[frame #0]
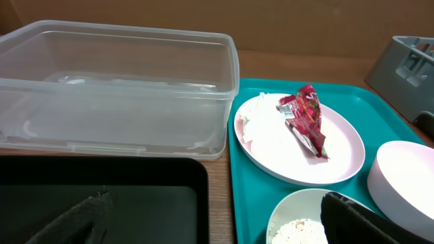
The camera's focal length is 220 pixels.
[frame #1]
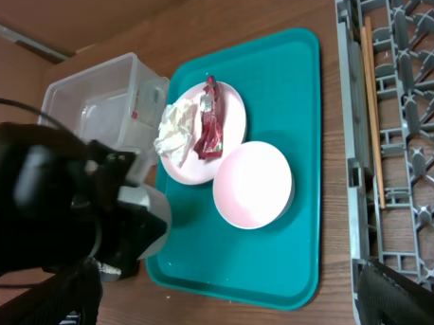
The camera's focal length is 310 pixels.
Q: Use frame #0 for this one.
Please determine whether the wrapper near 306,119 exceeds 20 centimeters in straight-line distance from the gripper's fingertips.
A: yes
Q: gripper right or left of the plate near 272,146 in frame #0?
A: left
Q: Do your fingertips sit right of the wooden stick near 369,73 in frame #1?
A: no
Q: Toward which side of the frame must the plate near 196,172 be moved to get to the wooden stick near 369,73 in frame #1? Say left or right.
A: right
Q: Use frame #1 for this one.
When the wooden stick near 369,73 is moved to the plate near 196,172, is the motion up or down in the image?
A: down
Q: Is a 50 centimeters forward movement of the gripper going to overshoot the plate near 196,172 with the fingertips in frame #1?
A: yes
